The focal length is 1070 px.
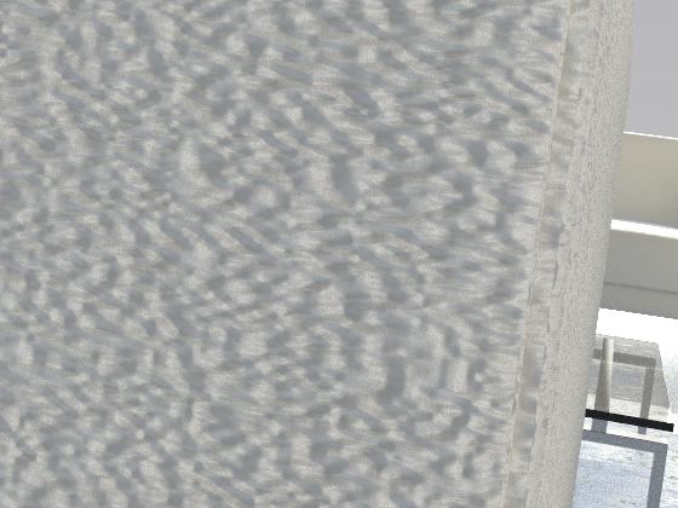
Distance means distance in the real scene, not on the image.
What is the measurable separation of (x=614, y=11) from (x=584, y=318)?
13 centimetres

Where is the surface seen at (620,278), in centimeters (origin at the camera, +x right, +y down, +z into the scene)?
(75, 7, 286)

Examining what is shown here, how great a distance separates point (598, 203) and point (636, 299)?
2676 millimetres

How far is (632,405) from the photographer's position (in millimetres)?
1517

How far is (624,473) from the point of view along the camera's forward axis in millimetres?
1865

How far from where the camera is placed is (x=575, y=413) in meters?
0.39

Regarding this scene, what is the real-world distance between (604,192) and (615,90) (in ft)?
0.20

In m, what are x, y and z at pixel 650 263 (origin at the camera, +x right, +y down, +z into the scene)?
(0.83, 0.02, 2.83)

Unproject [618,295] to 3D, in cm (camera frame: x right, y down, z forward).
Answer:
(75, 11, 288)

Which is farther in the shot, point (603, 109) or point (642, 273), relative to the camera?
point (642, 273)

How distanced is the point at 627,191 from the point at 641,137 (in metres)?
0.18

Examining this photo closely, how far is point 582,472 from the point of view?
184 cm

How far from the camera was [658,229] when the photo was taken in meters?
2.95

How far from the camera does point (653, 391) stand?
1.64 m

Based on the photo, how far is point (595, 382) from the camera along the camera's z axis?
1650 millimetres

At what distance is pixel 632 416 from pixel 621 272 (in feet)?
4.80

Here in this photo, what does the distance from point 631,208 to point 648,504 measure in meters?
2.07

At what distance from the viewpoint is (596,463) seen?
191cm

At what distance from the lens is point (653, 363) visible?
74.4 inches
